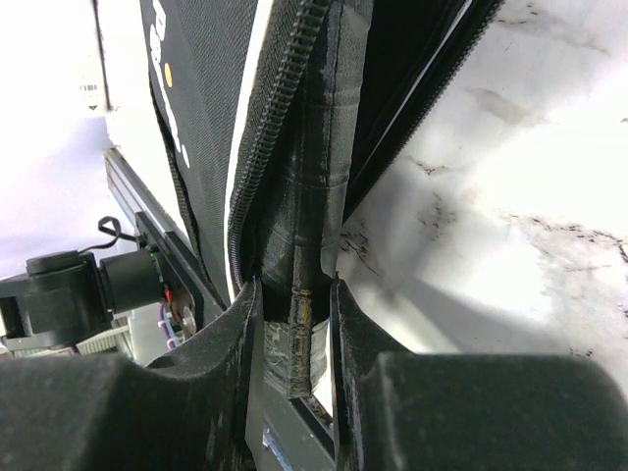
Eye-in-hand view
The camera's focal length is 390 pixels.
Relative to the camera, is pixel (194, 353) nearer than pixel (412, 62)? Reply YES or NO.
YES.
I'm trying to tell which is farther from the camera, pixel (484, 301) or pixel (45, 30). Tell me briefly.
I think pixel (45, 30).
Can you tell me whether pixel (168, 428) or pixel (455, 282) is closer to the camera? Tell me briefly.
Pixel (168, 428) is nearer the lens.
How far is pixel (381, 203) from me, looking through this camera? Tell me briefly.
Looks like 15 cm.
